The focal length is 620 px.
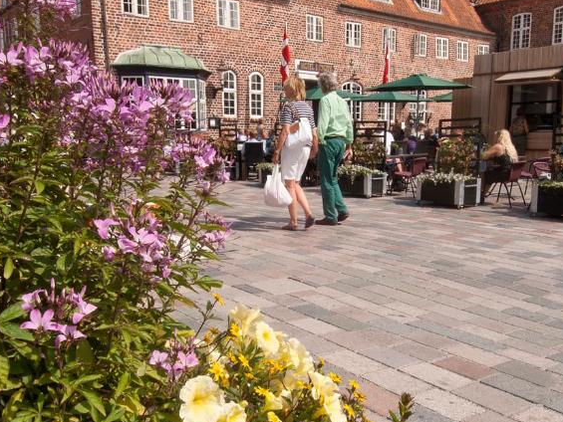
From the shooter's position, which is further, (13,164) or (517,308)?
(517,308)

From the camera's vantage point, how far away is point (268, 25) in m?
26.9

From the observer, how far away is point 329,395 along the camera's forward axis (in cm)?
178

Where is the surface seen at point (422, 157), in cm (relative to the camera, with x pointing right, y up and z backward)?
(276, 104, -1207)

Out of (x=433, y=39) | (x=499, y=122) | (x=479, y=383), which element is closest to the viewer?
(x=479, y=383)

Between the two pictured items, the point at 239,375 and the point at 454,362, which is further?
the point at 454,362

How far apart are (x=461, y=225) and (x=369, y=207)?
83.1 inches

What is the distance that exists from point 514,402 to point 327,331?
4.37 feet

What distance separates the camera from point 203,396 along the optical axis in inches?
59.9

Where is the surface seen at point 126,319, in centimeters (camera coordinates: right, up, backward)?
(-38, -26, -151)

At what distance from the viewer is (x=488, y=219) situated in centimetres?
886

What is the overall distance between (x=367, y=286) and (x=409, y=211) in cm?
475

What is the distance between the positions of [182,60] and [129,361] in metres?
21.3

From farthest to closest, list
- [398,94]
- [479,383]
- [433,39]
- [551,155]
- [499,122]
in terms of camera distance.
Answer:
[433,39] > [398,94] > [499,122] > [551,155] > [479,383]

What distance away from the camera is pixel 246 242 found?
704cm

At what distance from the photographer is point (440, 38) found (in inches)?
1353

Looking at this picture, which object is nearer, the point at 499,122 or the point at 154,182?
the point at 154,182

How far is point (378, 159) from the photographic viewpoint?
41.4 feet

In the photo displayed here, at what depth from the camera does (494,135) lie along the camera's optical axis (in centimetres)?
1570

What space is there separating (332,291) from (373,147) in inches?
318

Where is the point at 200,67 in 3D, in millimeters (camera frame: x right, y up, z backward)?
(-2819, 5059, -22095)

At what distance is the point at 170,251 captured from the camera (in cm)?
154

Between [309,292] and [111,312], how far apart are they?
3.57 metres
